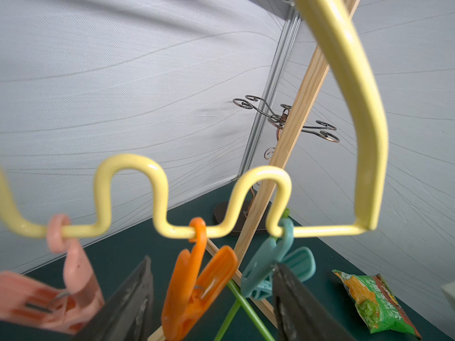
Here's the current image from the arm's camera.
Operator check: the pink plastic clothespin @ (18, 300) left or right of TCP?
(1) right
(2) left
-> (2)
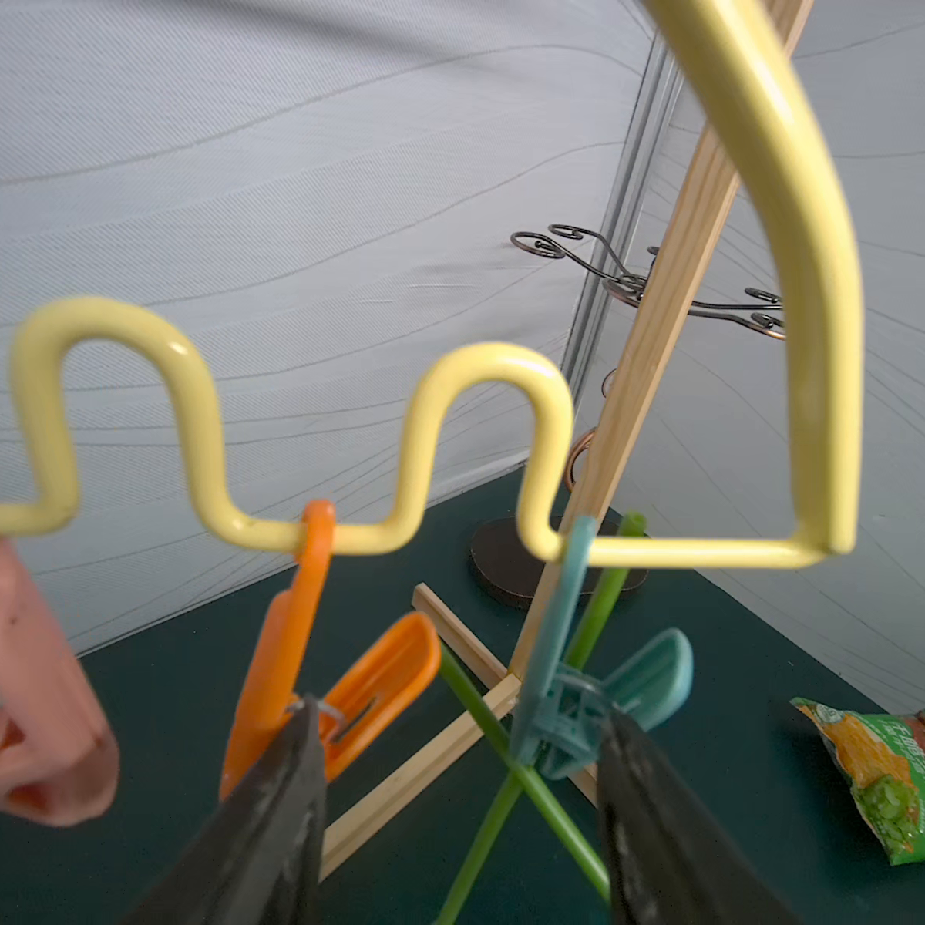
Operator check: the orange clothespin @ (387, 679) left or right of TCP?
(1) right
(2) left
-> (2)
